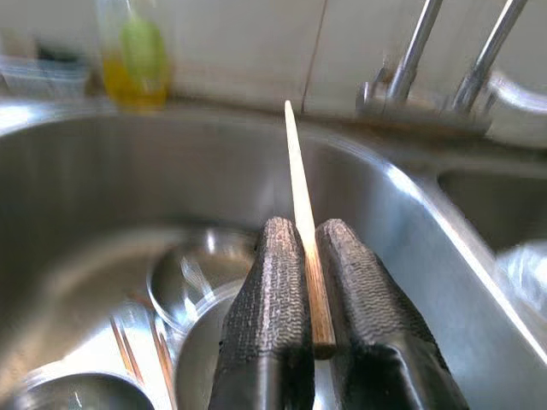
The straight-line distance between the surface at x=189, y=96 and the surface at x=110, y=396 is 352 mm.
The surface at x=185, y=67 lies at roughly 447 mm from the camera.
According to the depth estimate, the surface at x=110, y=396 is 312 mm from the camera.
